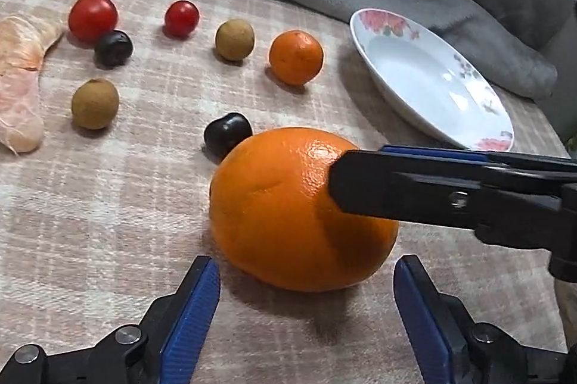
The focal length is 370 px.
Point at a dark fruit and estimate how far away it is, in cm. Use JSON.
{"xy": [223, 134], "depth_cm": 17.4}
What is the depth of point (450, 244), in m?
0.219
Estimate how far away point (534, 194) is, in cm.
7.2
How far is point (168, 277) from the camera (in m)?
0.134
